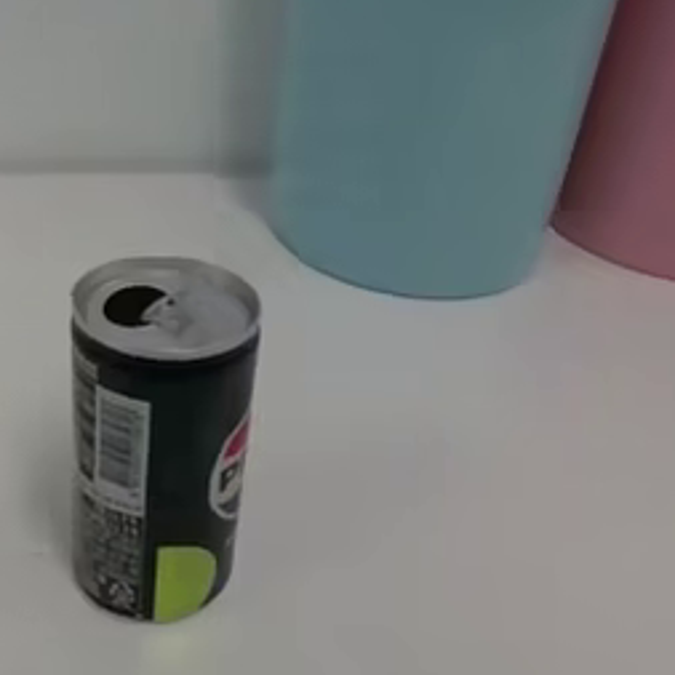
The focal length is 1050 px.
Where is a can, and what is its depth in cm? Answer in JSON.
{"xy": [166, 441], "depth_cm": 28.7}
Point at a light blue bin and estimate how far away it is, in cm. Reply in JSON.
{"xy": [452, 25], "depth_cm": 44.3}
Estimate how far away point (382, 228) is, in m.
0.50
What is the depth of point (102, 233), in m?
0.53
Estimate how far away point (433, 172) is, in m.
0.48
